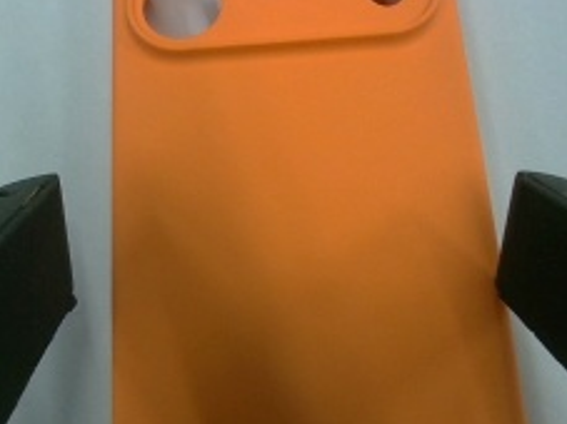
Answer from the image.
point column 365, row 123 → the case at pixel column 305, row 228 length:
2.5cm
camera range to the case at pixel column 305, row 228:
10.6cm
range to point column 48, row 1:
13.0cm
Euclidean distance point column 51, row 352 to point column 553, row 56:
12.9cm
